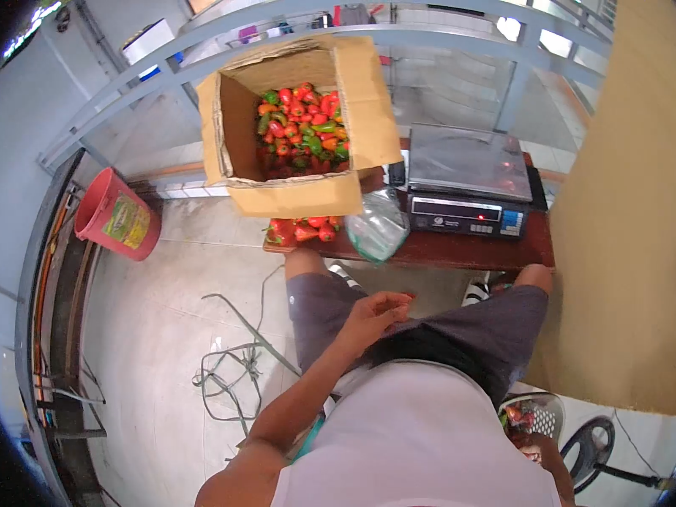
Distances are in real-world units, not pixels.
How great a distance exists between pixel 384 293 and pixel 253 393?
92.7cm

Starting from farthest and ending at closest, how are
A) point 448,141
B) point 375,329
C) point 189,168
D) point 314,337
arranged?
point 189,168, point 448,141, point 314,337, point 375,329

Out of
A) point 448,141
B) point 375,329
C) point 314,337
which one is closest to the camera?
point 375,329

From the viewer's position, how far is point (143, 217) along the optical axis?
1310 mm

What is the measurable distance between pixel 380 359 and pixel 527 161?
2.742 feet

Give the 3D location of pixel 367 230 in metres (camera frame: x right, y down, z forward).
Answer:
(0.072, -0.056, 0.640)

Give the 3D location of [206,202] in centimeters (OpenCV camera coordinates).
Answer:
(-82.8, -30.6, 145.9)

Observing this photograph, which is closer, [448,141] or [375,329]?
[375,329]

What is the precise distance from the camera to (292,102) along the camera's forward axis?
28.15 inches

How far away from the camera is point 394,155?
480 millimetres

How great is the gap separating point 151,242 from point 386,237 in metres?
1.633

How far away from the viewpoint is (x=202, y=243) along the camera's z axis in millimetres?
1376

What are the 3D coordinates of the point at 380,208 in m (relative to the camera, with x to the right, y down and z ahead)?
(0.110, -0.117, 0.666)

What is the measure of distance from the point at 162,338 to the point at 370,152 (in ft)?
4.925

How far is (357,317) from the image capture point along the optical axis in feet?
1.375

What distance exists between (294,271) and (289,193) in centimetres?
19.8

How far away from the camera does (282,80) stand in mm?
635

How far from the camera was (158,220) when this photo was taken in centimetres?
150.0

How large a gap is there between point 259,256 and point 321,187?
2.759 ft

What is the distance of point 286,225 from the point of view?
28.37 inches

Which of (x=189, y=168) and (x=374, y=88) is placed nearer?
(x=374, y=88)

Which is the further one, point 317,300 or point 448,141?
point 448,141

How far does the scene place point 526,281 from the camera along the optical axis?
0.486m
